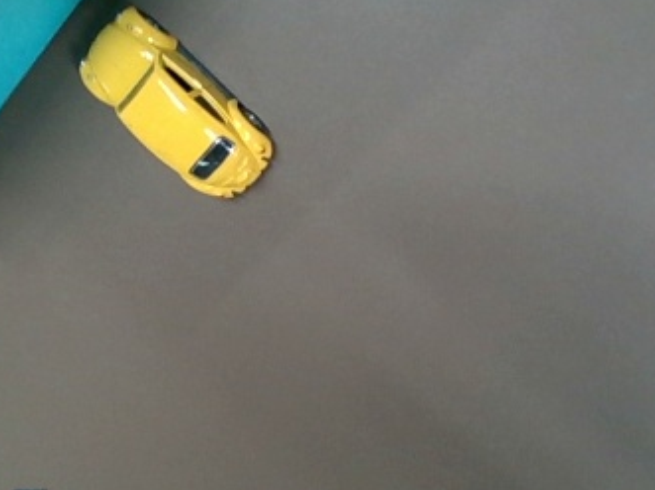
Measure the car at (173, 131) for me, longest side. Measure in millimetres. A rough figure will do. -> 107 mm
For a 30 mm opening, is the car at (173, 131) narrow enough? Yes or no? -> no
